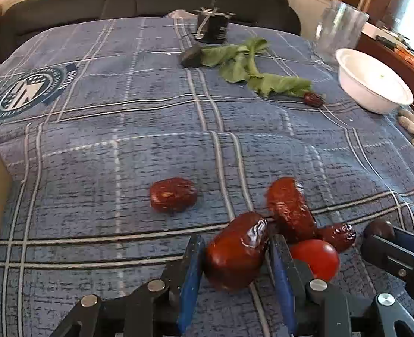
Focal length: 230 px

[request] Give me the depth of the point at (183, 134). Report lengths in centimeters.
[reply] About 15.9 cm
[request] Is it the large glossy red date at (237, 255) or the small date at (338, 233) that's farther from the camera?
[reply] The small date
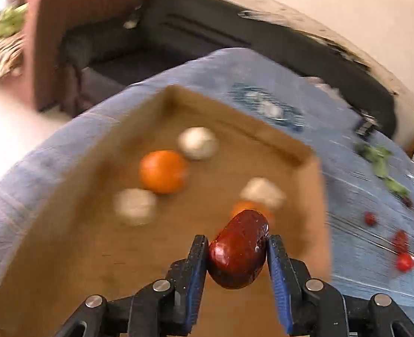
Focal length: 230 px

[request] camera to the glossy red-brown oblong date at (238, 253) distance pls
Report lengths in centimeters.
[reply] About 10.0 cm
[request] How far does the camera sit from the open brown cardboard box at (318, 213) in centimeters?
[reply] About 20.3 cm
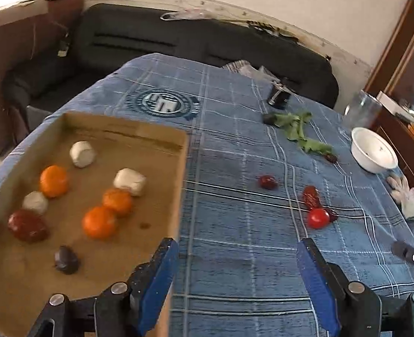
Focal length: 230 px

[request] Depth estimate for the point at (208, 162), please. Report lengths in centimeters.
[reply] About 34.5 cm
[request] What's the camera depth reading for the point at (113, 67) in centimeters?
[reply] About 127.5 cm
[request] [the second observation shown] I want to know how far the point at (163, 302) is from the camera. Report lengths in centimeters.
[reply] About 7.0 cm
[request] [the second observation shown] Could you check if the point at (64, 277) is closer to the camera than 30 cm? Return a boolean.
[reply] True
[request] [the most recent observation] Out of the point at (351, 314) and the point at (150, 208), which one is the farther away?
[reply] The point at (150, 208)
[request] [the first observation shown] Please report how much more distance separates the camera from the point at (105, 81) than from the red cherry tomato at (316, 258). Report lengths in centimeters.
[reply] About 13.5 cm
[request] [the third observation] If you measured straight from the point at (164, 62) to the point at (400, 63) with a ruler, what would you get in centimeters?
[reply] About 129.2 cm
